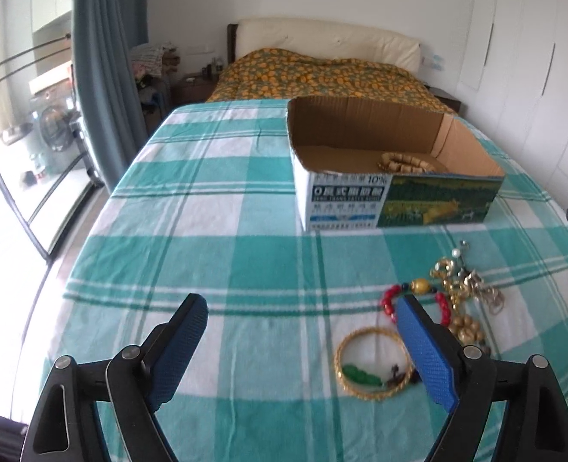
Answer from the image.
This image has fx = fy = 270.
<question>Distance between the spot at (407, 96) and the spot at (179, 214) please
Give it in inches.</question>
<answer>77.8 in</answer>
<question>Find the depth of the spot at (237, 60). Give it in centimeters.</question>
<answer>177.7 cm</answer>
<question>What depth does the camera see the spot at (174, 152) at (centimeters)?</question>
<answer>43.0 cm</answer>
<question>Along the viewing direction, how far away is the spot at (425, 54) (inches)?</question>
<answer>75.5 in</answer>
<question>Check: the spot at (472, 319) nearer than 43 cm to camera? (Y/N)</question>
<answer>Y</answer>
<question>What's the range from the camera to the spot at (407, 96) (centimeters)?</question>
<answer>166.3 cm</answer>
